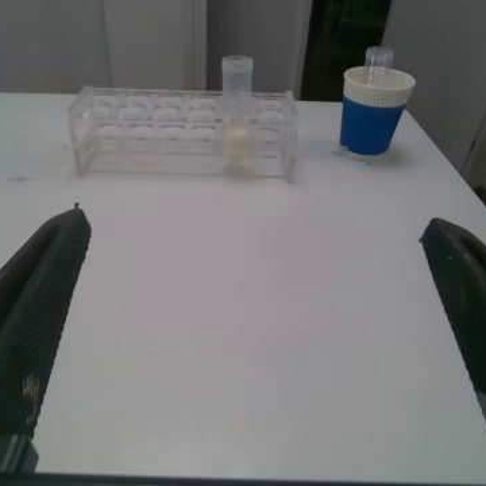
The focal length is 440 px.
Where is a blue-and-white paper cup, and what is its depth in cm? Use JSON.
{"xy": [374, 101], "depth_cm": 47.7}
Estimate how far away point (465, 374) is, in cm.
29.6
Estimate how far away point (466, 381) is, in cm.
29.2
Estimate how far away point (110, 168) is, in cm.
48.9
